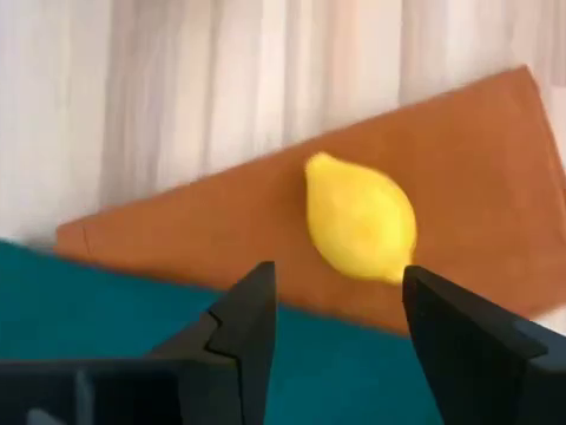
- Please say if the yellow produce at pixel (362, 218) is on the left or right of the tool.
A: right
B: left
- A
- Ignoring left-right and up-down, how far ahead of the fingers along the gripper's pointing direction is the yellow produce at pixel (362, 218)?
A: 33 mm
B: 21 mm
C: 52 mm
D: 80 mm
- C
